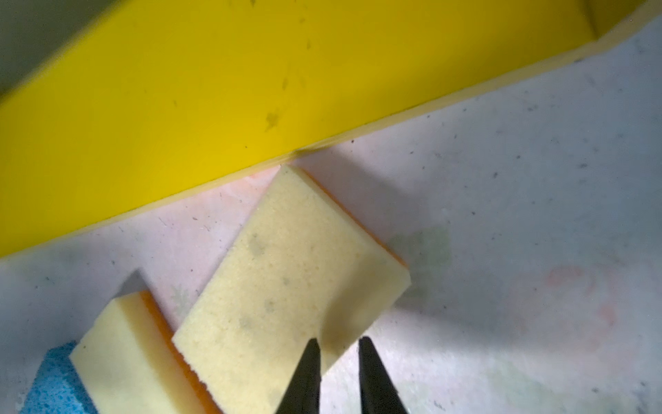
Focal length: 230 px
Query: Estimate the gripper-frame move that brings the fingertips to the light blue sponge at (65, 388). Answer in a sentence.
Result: The TCP reaches the light blue sponge at (65, 388) after a tool-frame translation of 20.6cm to the left, 10.1cm down and 4.4cm forward.
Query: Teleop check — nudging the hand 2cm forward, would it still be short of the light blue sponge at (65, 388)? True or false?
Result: True.
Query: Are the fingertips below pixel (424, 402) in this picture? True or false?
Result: False.
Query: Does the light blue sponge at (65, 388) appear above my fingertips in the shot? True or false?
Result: False.
